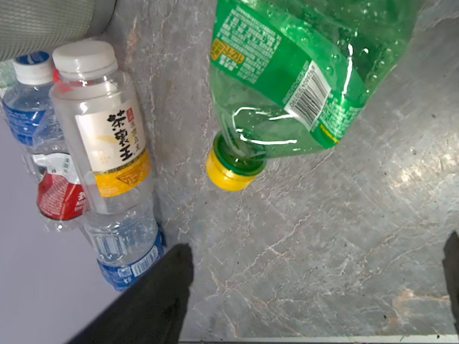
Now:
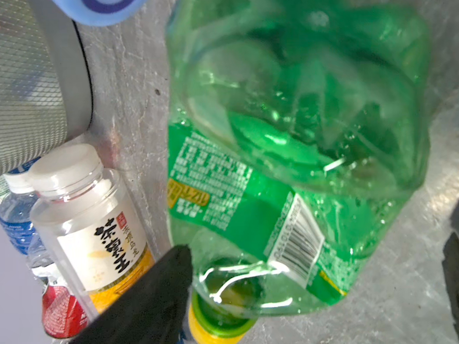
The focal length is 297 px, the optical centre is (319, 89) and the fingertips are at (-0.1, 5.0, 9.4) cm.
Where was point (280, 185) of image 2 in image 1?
[300, 55]
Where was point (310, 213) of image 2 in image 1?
[321, 74]
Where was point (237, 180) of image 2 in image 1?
[266, 50]
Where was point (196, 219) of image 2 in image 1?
[232, 72]
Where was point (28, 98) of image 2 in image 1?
out of view
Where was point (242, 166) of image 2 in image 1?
[271, 39]
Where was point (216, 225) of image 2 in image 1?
[247, 80]
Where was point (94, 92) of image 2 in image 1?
out of view
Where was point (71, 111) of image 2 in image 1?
[96, 6]
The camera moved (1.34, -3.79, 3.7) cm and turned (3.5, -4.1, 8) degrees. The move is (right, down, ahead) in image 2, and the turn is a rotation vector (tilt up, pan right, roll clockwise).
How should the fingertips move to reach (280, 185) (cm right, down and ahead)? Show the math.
In image 1: (300, 55)
Lens distortion: small
Without the rotation = (300, 55) rotated by (-3.5, 4.1, -8) degrees = (318, 75)
Shift in y = 75 - 185 = -110 px
Pixels from centre = 75 - 89 = -14 px
Depth = (focal length * move down - pixels from centre * move ahead) / shift = (297 * (-3.79) - (-14) * 3.7) / (-110) = (-1125.63 - (-51.8)) / (-110) = -1073.83 / (-110) = 9.8 cm
Right of the camera ≈ -1.3 cm
Down from the camera ≈ 3.0 cm
From the fingertips = (right, down, depth) - fingertips = (-1.3, 3.0, 9.8) - (-0.1, 5.0, 9.4) = (-1.2, -2.0, 0.4) cm
Between the fingers? maybe
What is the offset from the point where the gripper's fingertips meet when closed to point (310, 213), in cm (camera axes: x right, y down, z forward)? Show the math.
In image 1: (321, 74)
Lens distortion: small
Without the rotation = (321, 74) rotated by (-3.5, 4.1, -8) degrees = (341, 90)
Shift in y = 90 - 213 = -123 px
Pixels from centre = 90 - 89 = 1 px
Depth = (focal length * move down - pixels from centre * move ahead) / shift = (297 * (-3.79) - 1 * 3.7) / (-123) = (-1125.63 - 3.7) / (-123) = -1129.33 / (-123) = 9.2 cm
Right of the camera ≈ -0.3 cm
Down from the camera ≈ 3.6 cm
From the fingertips = (right, down, depth) - fingertips = (-0.3, 3.6, 9.2) - (-0.1, 5.0, 9.4) = (-0.2, -1.4, -0.2) cm
Between the fingers? maybe
